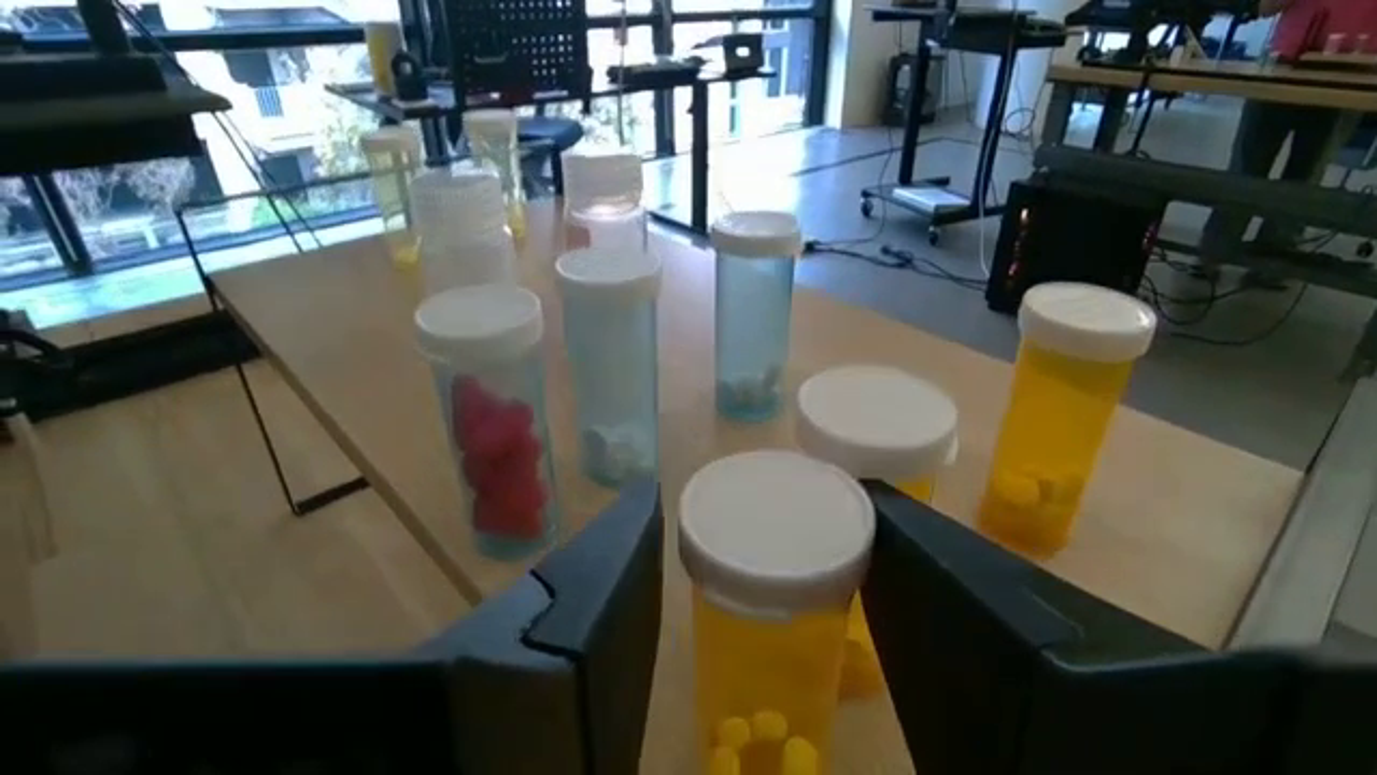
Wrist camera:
Tap the orange-yellow bottle at [1087, 326] on its right side, camera view. Does the orange-yellow bottle at [1087, 326] end up closer or farther, relative to the white cap at [777, 513]?
Answer: closer
If the arm carries something sideways from the white cap at [777, 513] to the orange-yellow bottle at [1087, 326], which direction does it move across the picture, right or left?
Answer: right
Would the lens need a shorter focus distance for the white cap at [777, 513] than for the orange-yellow bottle at [1087, 326]?
Answer: yes
Suppose the photo is turned upside down. Does the white cap at [777, 513] end up nearer the bottom than the orange-yellow bottle at [1087, 326]?
Answer: no
